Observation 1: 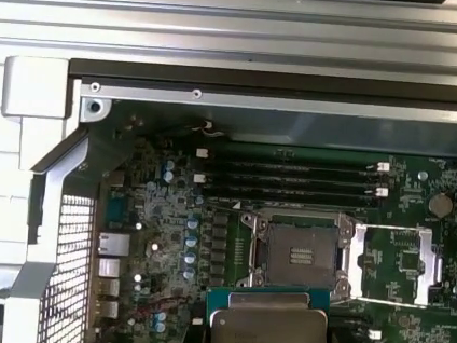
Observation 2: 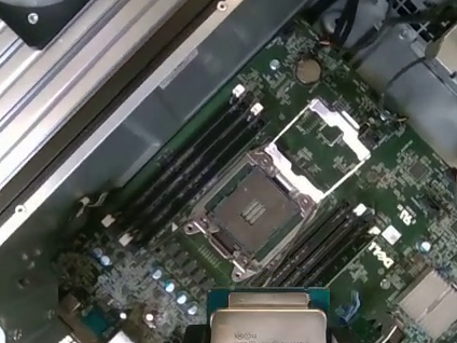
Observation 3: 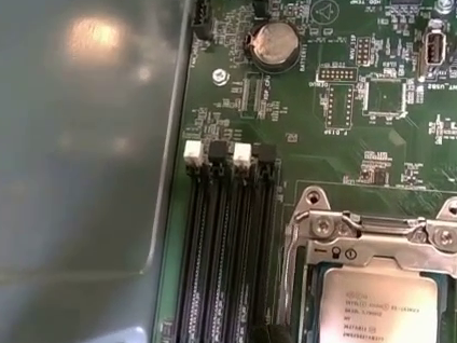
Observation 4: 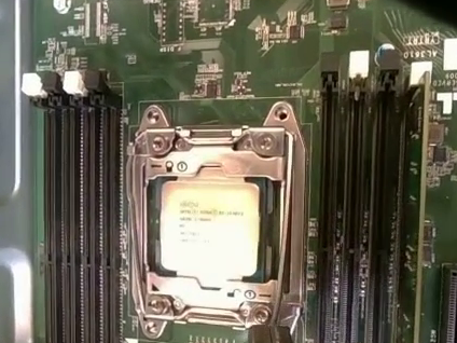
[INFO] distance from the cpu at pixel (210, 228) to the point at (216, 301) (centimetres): 3.1
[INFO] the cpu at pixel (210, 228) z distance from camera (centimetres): 17.2
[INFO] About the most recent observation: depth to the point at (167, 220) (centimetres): 17.7
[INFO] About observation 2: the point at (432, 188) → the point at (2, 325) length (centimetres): 32.6
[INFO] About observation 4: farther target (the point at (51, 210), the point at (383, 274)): point at (51, 210)
